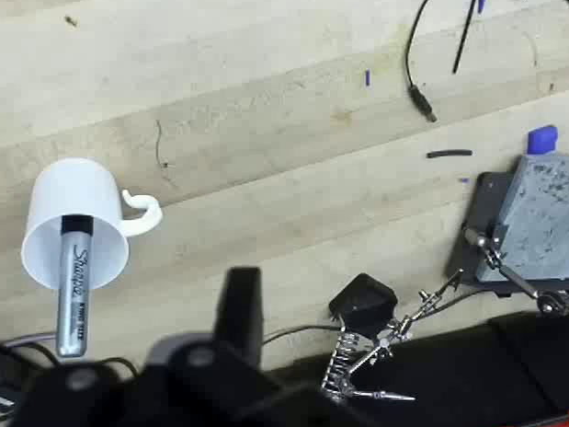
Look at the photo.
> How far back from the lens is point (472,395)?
~67.8 cm.
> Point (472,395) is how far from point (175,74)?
~43.0 cm.
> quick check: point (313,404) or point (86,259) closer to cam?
Point (313,404).
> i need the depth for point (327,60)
~54.7 cm.
